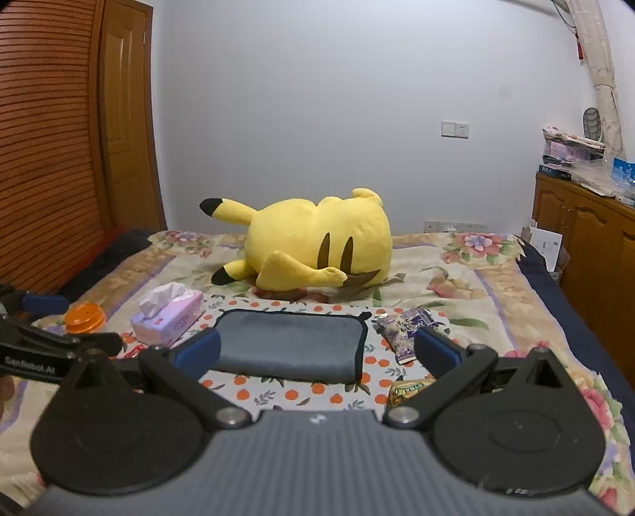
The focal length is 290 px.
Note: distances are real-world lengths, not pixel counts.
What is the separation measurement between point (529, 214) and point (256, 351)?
1.88 metres

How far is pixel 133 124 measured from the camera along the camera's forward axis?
1.49m

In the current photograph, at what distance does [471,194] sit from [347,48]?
45.03 inches

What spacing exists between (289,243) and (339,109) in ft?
3.89

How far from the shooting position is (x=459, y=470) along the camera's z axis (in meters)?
0.04

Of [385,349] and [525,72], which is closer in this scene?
[385,349]

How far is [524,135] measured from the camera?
1.36 m

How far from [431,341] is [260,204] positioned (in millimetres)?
1824

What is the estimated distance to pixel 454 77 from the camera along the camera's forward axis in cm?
133.5

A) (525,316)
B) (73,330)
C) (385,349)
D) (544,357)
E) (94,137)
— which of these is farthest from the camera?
(94,137)

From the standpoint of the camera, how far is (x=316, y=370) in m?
0.45

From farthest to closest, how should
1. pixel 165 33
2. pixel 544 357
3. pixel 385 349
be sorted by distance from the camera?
pixel 165 33
pixel 385 349
pixel 544 357

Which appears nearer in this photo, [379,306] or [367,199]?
[379,306]

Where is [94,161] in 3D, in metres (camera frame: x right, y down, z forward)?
(-0.807, -0.353, 0.779)

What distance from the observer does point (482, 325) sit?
55.9 centimetres

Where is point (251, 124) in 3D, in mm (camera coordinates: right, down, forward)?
(-421, -832, 1642)

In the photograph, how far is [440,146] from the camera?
1521 mm

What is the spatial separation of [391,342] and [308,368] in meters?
0.17

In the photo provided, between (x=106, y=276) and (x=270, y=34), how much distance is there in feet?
5.27

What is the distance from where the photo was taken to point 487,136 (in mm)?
1431

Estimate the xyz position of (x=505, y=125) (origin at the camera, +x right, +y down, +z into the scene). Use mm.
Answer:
(1125, -810, 1374)

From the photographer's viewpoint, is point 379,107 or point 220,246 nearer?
point 220,246

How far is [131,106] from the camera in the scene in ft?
4.71
